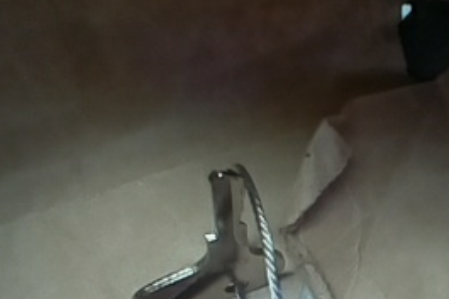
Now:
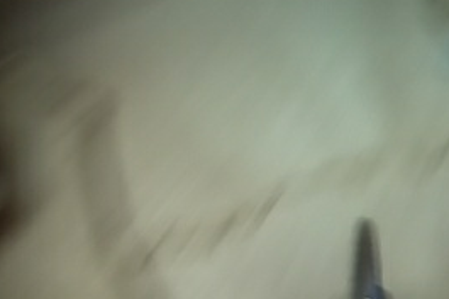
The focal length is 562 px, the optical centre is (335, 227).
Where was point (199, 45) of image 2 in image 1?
[24, 233]
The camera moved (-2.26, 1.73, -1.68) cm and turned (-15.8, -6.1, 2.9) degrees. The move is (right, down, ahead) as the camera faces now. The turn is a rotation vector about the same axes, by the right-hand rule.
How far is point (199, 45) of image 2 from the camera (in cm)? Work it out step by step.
Match in image 1: (24, 233)
Lens distortion: too large to triangulate
Depth by eye ≈ 14.6 cm
